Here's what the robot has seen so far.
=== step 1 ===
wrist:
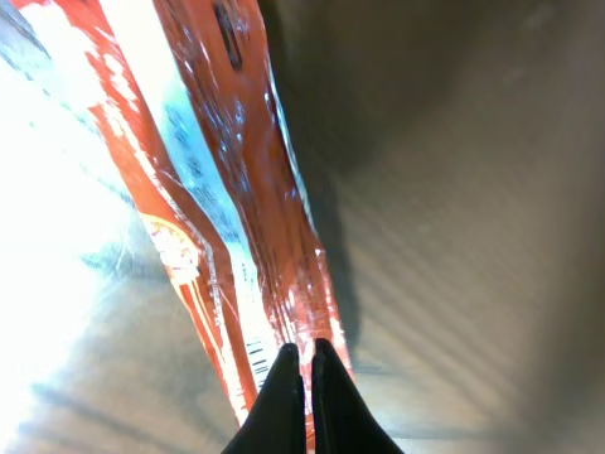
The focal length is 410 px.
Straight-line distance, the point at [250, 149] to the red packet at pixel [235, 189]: 1.2 cm.
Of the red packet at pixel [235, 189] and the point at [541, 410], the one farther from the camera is the point at [541, 410].
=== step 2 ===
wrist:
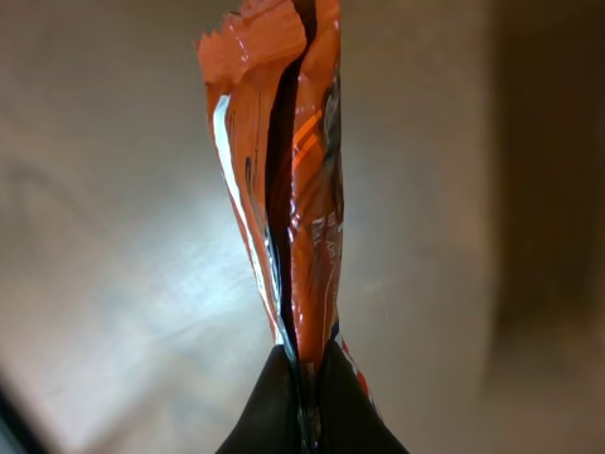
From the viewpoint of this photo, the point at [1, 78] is 27.9 cm away.
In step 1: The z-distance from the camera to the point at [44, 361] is 13.2 cm.
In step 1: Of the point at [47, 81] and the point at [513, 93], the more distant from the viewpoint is the point at [513, 93].
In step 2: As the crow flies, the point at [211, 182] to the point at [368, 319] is 12.1 cm.
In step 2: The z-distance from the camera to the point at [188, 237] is 25.7 cm.
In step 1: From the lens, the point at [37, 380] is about 13.4 cm away.
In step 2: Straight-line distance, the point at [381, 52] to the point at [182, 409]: 26.6 cm.
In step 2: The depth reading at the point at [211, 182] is 24.3 cm.
